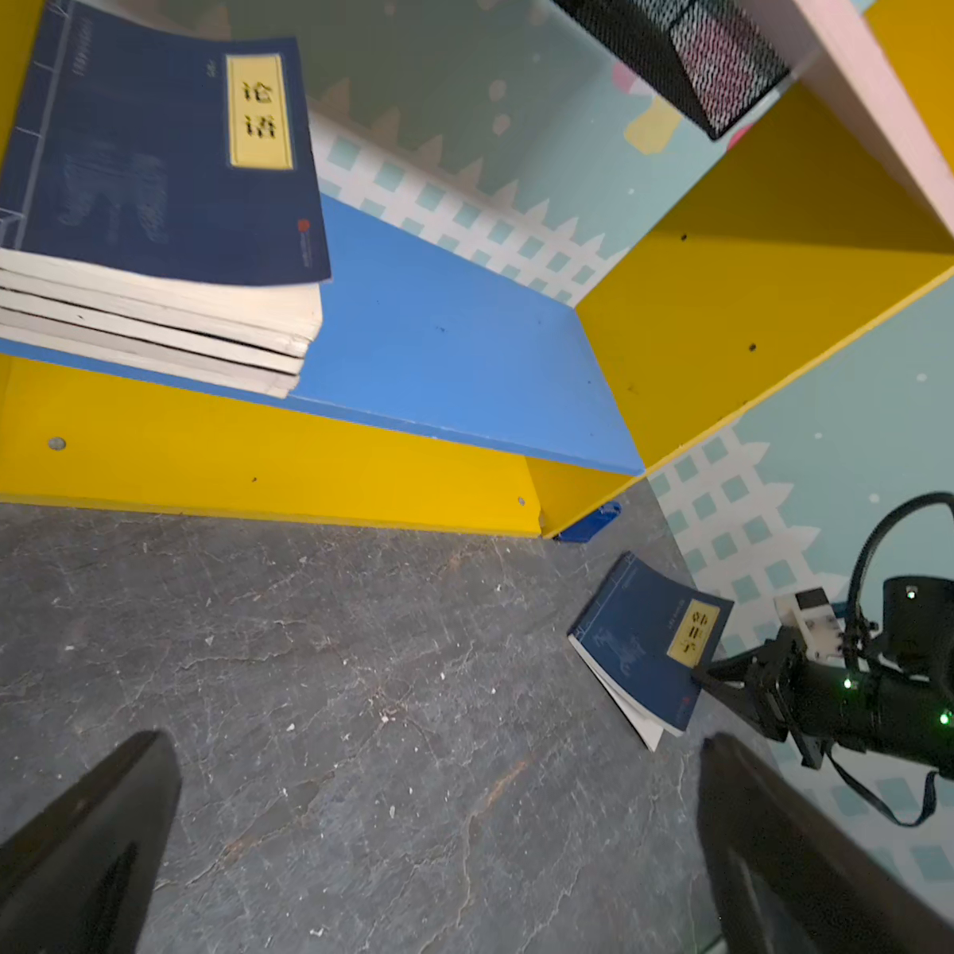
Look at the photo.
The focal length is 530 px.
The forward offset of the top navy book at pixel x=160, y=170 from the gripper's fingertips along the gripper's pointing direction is 21.5 cm.
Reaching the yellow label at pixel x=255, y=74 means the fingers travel 9.8 cm to the left, 13.6 cm up and 29.9 cm forward.
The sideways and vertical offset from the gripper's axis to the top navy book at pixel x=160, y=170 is 12.5 cm to the left and 9.0 cm up.
